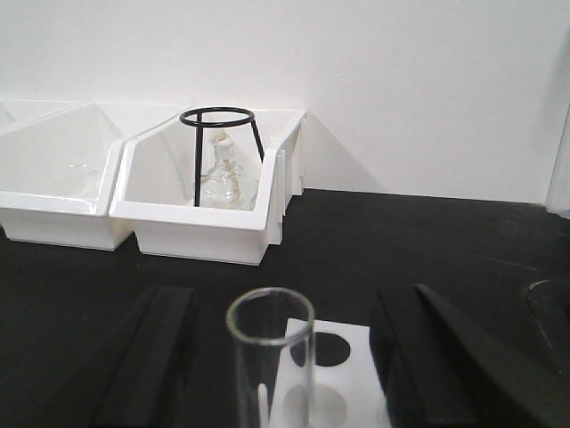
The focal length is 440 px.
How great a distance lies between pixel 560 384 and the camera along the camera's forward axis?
0.071m

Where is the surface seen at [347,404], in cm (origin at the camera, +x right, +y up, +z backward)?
(2.3, -7.7, -16.5)

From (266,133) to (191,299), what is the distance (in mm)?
487

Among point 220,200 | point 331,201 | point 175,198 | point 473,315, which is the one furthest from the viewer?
point 331,201

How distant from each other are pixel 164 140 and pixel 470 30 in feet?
1.210

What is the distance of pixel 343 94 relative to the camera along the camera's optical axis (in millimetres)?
561

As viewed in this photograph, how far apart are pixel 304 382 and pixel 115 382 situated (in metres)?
0.078

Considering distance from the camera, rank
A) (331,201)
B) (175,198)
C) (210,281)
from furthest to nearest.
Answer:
1. (331,201)
2. (175,198)
3. (210,281)

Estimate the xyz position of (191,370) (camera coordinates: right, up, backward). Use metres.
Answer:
(-0.065, -0.120, -0.308)

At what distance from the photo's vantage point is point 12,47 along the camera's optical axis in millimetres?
626

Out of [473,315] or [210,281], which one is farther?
[210,281]

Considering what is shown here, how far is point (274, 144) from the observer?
431 millimetres

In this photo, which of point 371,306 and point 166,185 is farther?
point 166,185

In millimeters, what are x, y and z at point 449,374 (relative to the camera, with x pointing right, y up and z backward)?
(30, -32, -81)

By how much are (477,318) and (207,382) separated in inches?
8.56

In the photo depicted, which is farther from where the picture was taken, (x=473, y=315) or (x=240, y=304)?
(x=473, y=315)

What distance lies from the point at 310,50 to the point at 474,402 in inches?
20.54

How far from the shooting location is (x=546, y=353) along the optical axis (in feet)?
1.057

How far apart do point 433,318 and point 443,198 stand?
1.688 ft

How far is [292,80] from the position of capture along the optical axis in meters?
0.567

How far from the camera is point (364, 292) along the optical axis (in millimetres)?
390

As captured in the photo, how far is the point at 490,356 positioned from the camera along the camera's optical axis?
0.077 m

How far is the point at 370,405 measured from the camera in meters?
0.164
